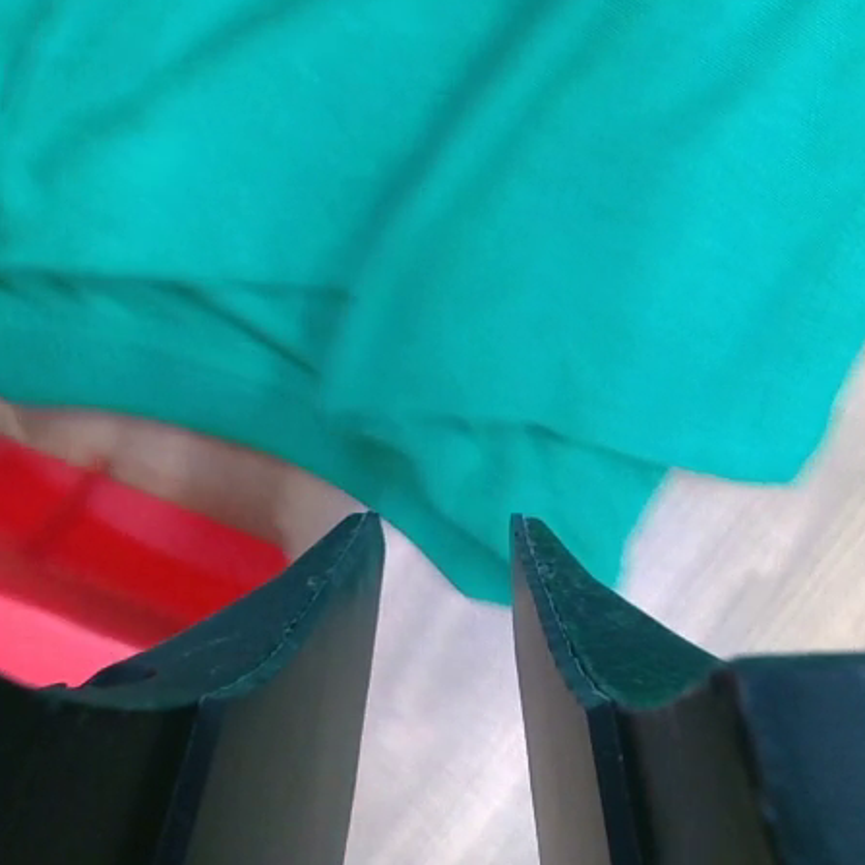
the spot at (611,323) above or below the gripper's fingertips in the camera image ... above
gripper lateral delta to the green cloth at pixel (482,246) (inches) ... right by 0.3
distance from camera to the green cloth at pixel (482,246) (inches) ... 7.3
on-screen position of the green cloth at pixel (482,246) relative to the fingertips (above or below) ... above
